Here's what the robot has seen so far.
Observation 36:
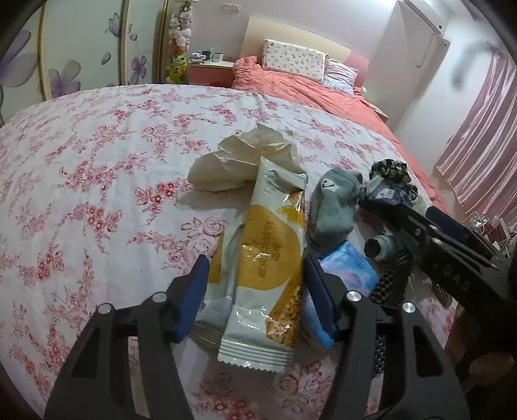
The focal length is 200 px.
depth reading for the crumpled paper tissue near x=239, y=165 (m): 0.151
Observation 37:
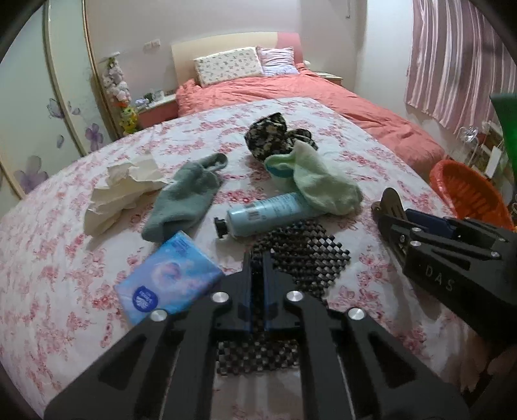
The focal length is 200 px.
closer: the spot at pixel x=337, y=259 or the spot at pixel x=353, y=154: spot at pixel x=337, y=259
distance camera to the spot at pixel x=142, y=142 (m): 0.307
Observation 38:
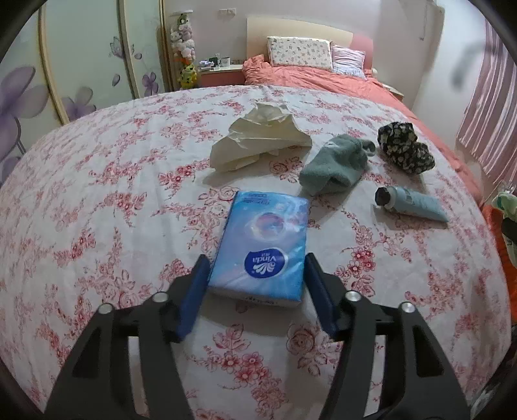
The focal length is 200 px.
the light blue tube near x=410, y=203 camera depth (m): 0.142
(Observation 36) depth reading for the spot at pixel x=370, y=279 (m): 0.125
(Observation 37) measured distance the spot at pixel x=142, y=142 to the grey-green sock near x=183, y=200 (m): 0.237
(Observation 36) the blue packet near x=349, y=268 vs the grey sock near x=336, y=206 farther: grey sock
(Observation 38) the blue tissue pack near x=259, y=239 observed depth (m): 0.111
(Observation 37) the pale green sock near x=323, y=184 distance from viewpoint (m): 0.154
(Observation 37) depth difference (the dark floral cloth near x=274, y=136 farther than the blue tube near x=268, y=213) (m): 0.040
